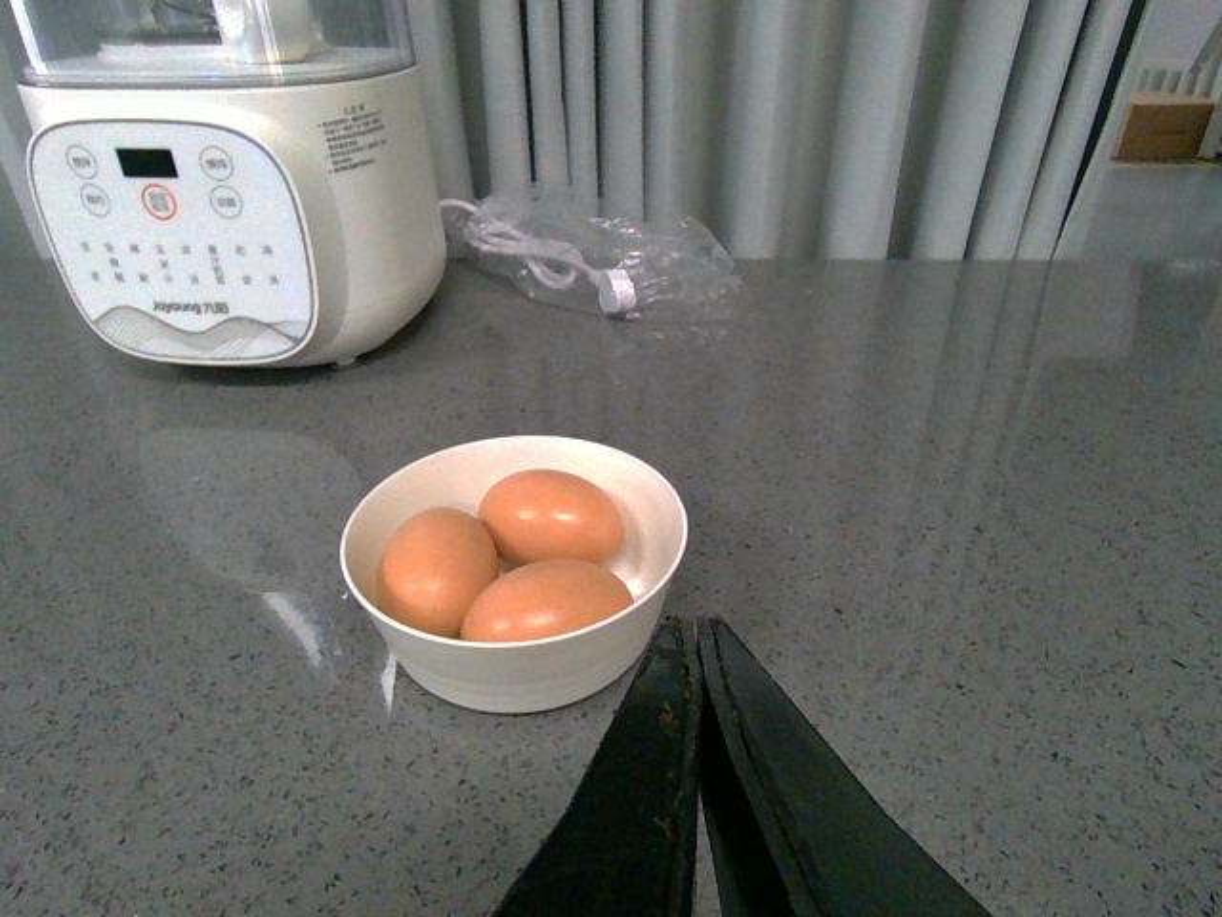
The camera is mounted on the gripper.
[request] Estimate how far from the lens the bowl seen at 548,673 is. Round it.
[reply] about 23 cm
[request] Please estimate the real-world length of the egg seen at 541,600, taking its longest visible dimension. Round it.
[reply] about 5 cm
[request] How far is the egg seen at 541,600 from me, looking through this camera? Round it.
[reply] about 23 cm
